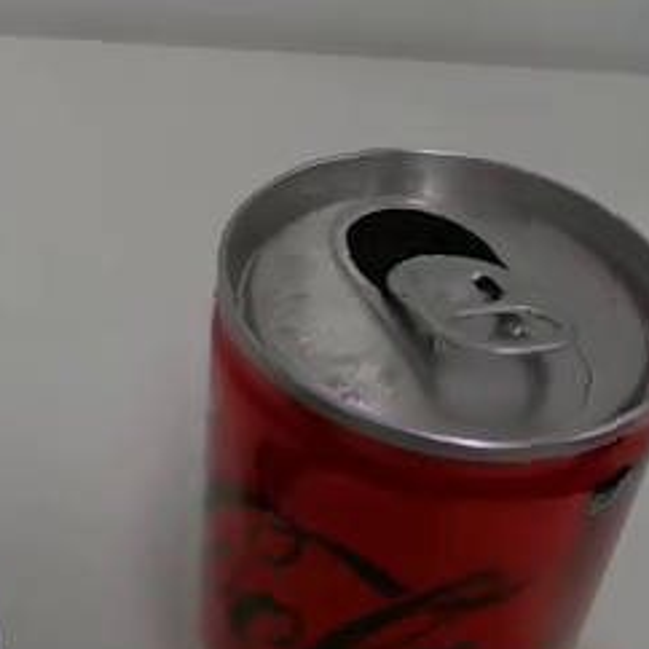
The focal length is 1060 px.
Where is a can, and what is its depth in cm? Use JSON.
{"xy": [427, 438], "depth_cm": 9.7}
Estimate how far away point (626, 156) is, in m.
0.36
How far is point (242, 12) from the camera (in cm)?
38.3
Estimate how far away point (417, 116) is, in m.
0.36
